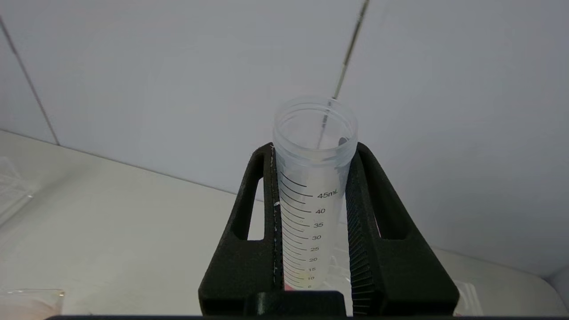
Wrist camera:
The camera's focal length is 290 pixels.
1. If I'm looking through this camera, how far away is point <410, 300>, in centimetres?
8.6 centimetres
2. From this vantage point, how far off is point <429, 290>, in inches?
3.5 inches
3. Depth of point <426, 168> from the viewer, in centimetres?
35.7 centimetres
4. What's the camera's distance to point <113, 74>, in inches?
14.1 inches
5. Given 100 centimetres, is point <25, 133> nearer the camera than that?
yes
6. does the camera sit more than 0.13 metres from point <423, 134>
yes
